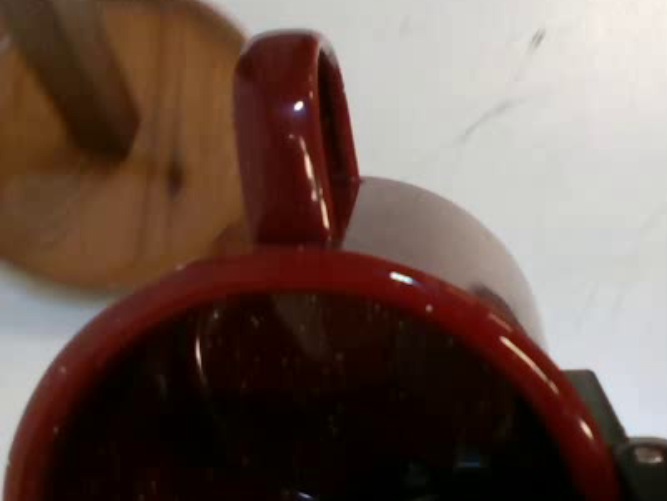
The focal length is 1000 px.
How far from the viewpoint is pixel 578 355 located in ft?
1.368

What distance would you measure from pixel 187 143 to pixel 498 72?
5.84 inches

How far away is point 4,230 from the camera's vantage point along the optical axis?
0.433 m

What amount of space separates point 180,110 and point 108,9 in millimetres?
63

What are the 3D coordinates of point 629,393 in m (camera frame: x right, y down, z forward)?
(0.122, 0.059, 0.411)

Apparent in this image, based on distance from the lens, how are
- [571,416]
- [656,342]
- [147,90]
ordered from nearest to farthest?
[571,416]
[656,342]
[147,90]

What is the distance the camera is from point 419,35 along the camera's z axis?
1.569ft

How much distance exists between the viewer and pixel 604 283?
0.429 metres

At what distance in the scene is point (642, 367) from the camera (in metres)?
0.415

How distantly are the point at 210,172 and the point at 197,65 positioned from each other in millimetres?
56

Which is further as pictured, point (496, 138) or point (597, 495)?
point (496, 138)

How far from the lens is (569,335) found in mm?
421

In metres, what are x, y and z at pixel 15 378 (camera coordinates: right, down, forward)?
(-0.128, 0.052, 0.415)

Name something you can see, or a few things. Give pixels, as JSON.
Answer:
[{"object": "red mug", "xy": [321, 438]}]

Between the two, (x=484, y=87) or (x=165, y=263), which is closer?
(x=165, y=263)

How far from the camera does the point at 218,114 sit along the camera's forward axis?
0.455 m

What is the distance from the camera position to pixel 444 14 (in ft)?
1.585
